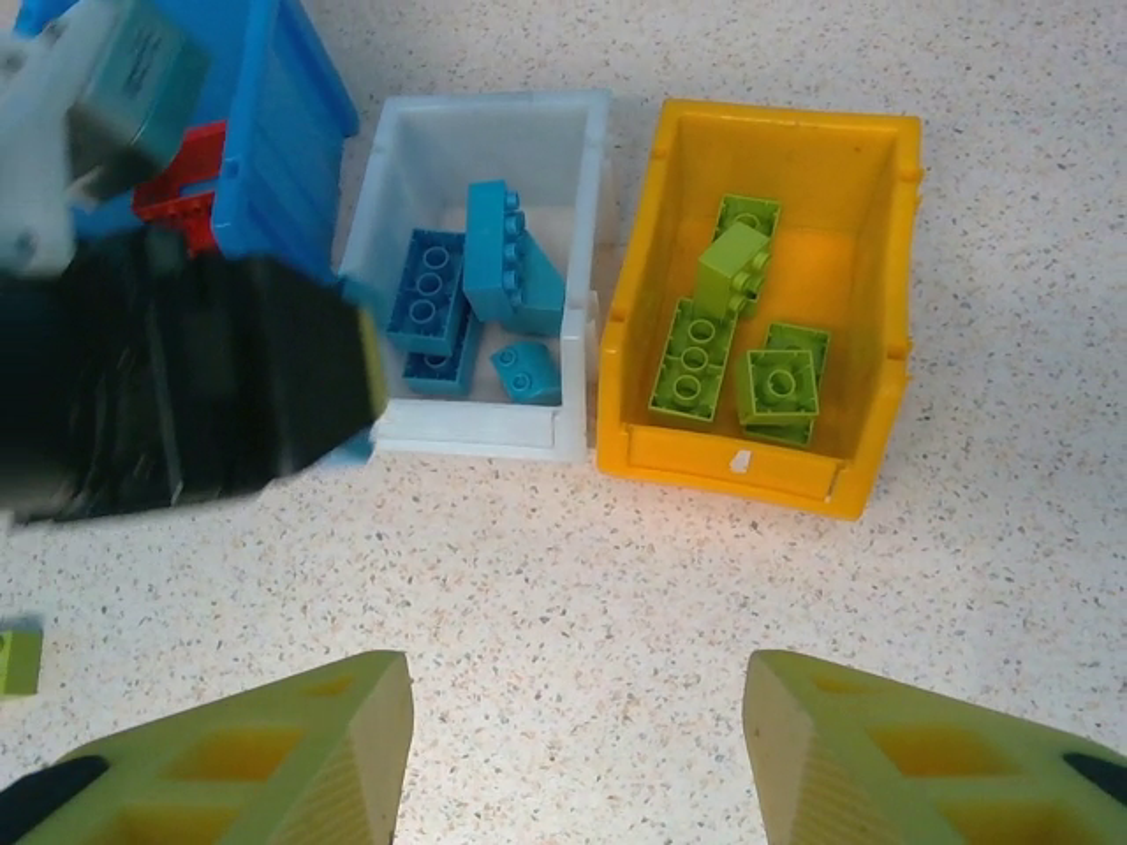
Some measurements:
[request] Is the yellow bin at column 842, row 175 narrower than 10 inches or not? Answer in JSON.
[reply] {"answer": true}
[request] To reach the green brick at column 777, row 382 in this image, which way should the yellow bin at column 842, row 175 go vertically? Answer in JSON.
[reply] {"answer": "down"}
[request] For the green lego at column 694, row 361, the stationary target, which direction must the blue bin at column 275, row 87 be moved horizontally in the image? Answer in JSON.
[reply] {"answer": "right"}
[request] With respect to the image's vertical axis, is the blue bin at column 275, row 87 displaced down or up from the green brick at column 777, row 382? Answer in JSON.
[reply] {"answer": "up"}
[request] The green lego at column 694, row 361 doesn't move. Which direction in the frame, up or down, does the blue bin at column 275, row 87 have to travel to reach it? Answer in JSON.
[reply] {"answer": "down"}
